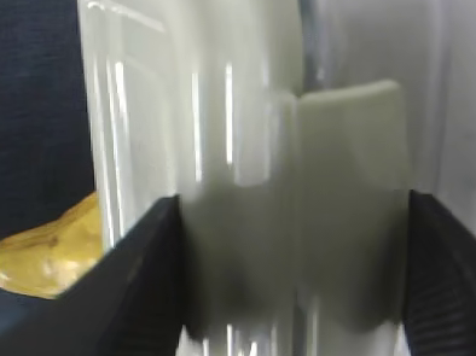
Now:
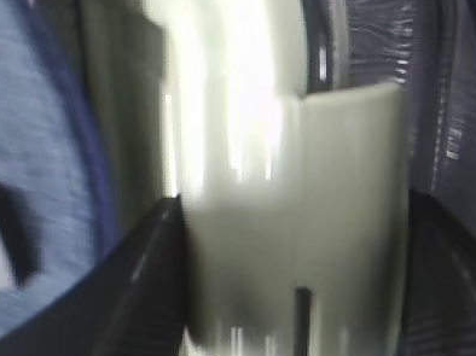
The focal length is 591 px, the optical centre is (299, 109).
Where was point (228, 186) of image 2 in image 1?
moved
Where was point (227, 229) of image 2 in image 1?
moved
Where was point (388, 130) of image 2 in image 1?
moved
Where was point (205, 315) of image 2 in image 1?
moved
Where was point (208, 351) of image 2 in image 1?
moved
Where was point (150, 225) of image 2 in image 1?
on the gripper
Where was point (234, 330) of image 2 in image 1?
moved
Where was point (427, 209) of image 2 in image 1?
on the gripper
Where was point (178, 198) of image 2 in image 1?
moved
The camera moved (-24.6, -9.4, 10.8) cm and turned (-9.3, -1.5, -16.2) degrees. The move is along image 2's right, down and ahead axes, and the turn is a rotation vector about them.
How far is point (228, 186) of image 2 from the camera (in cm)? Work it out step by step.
Match in image 1: it moved, so can't triangulate
Depth ≈ 9.6 cm
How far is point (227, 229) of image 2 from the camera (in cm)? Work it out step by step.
Match in image 1: it moved, so can't triangulate
Depth ≈ 9.8 cm
